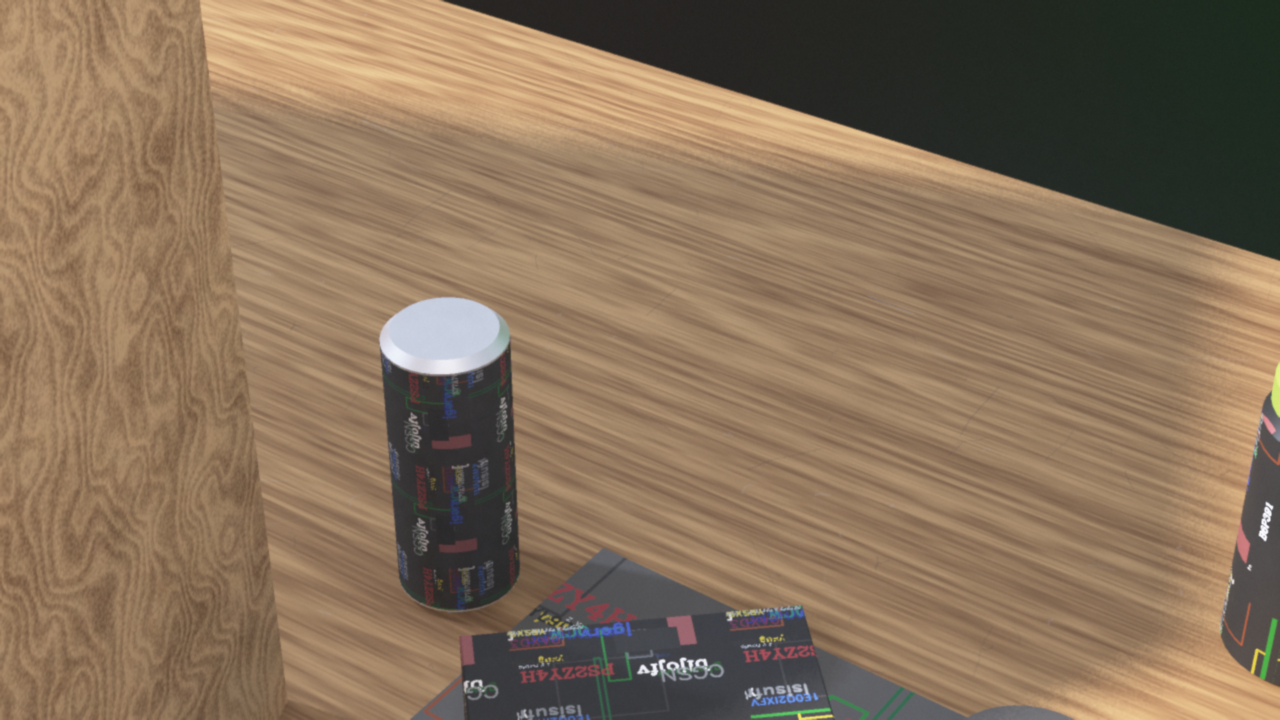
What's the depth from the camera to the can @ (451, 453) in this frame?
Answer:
92.9 cm from the camera.
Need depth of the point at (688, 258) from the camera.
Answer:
That's 121.4 cm.
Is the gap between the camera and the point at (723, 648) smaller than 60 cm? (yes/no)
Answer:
No
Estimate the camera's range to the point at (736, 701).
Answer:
It's 83.3 cm away.
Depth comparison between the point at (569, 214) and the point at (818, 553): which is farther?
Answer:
It would be the point at (569, 214).
